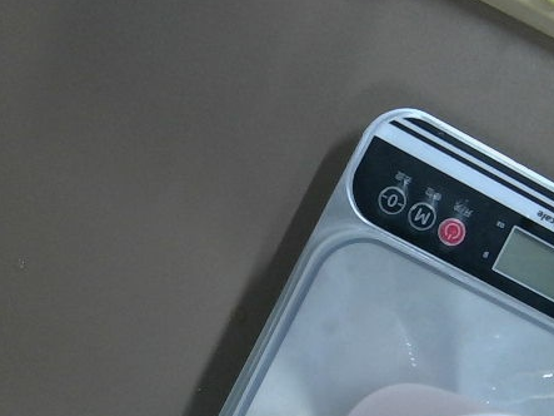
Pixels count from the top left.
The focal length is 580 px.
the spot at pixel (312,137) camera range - 262 mm
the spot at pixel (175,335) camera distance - 264 mm
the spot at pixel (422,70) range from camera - 263 mm
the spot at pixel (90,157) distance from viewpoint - 259 mm
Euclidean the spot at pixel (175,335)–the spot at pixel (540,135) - 191 mm
